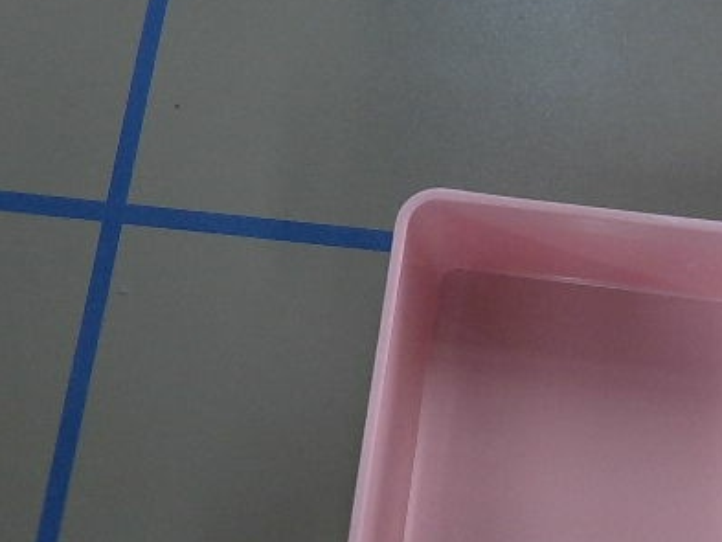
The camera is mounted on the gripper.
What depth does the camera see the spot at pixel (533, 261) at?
The camera is 368 millimeters from the spot at pixel (533, 261).
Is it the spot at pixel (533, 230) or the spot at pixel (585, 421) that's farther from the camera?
Looks like the spot at pixel (585, 421).
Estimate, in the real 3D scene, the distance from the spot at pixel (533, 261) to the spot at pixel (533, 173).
54 millimeters or so.
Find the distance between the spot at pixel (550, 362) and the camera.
Looks like 384 millimeters.
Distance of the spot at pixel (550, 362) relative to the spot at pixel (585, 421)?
My estimate is 30 millimeters.
